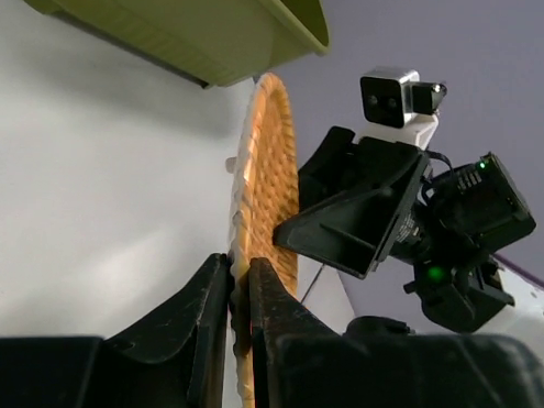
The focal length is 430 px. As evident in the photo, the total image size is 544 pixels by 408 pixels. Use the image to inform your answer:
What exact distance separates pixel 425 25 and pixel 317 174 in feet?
1.483

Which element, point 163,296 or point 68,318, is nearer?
point 68,318

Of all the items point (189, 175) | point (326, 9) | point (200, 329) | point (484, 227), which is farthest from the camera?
point (326, 9)

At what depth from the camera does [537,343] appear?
406 mm

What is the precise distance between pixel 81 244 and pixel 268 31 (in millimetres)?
282

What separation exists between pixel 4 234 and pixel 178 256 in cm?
17.5

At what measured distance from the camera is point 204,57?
482 mm

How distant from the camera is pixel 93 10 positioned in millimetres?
359

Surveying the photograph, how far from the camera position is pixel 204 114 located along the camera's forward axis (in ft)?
1.840

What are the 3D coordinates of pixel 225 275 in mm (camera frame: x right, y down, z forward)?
(-14, 21, 127)

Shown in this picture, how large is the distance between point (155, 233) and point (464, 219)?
0.269m

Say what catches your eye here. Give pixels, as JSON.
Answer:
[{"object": "plate", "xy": [269, 189]}]

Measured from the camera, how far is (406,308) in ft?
2.602

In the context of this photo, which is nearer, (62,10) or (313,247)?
(313,247)

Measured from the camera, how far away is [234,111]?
645 millimetres

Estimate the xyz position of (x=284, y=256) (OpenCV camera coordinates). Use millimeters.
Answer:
(7, 32, 264)

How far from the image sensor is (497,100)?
25.67 inches

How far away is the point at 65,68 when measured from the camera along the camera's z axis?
35.9 cm
